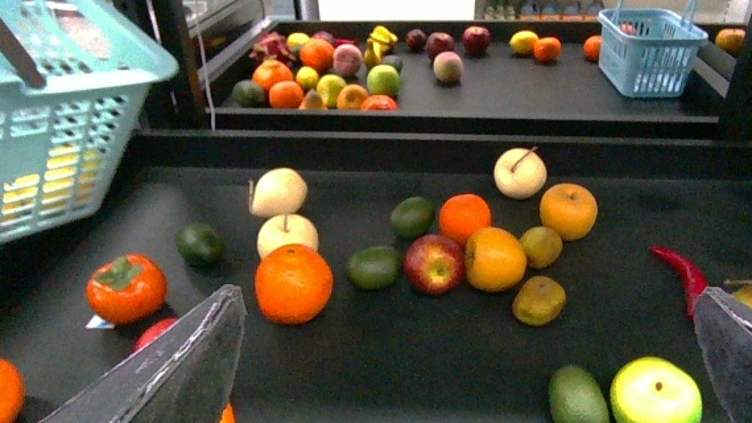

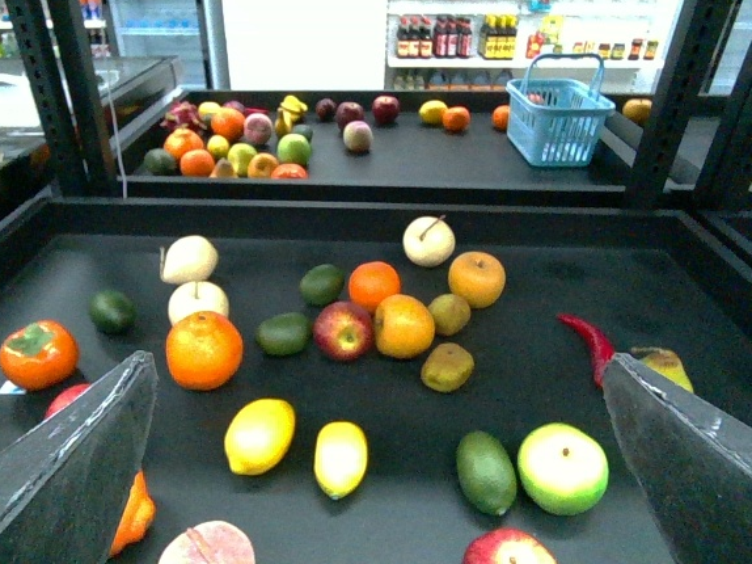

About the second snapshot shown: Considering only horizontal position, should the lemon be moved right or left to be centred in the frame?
right
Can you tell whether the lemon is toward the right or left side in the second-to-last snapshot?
right
